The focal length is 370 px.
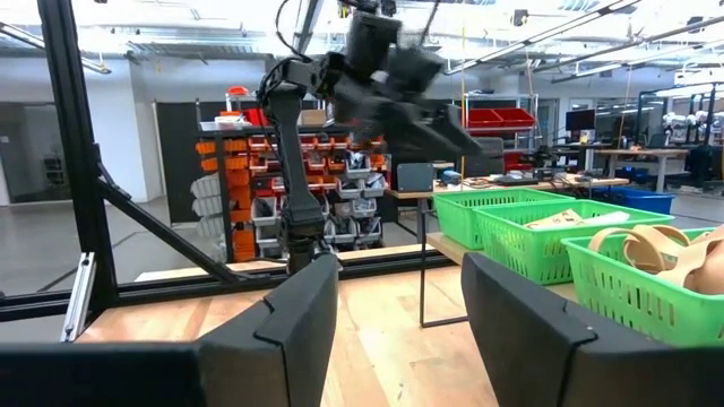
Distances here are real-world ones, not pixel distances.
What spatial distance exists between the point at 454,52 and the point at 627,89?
8.575ft

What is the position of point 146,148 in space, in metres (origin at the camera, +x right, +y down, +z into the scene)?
(-2.825, -0.723, 4.669)

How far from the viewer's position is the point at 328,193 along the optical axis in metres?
2.461

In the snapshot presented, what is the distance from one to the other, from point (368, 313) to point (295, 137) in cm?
37.5

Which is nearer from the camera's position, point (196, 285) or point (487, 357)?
point (487, 357)

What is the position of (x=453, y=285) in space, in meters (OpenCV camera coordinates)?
(0.171, 0.158, 0.713)

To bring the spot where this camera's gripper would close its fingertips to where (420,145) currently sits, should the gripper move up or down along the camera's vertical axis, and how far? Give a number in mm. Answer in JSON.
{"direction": "up", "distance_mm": 86}

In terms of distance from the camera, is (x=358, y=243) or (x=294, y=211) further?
(x=358, y=243)

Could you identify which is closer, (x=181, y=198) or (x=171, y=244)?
(x=171, y=244)

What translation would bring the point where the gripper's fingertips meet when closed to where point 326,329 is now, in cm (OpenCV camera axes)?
(-2.0, 1.1, -2.3)

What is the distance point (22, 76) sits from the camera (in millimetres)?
4352

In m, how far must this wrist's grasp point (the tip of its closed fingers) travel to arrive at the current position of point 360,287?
0.635

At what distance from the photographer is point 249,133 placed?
2.420m

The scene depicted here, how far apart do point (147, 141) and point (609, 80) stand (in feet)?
21.086

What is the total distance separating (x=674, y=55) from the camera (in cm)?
503.7

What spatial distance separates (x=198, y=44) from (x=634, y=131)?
5.892m

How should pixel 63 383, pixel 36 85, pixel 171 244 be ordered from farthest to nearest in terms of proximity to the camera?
pixel 36 85, pixel 171 244, pixel 63 383

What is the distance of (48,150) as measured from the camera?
4.529m

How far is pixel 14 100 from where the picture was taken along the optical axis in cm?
436.3

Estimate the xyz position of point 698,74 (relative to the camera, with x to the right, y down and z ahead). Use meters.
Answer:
(4.510, -1.771, 4.900)

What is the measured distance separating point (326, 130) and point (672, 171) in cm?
504.8

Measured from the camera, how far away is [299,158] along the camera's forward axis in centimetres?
74.0

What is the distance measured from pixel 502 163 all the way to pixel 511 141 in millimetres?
540

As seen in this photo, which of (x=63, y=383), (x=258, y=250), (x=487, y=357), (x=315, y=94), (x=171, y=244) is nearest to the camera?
(x=63, y=383)

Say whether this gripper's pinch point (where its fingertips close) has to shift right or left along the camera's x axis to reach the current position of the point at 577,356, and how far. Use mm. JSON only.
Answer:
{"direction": "right", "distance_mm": 23}

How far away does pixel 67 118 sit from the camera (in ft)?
1.976

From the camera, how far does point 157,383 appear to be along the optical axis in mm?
35
